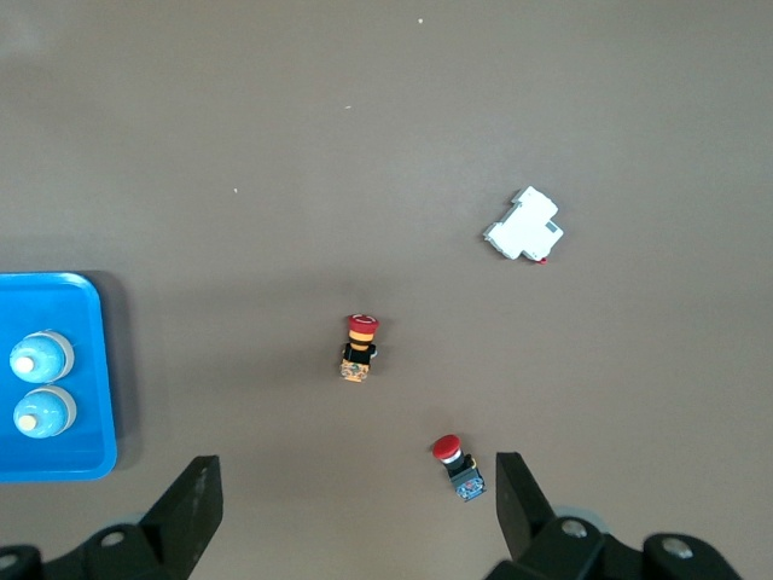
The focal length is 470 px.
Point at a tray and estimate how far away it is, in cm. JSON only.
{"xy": [57, 301], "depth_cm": 58.0}
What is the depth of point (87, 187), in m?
0.563
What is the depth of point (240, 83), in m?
0.545
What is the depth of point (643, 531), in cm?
62.0
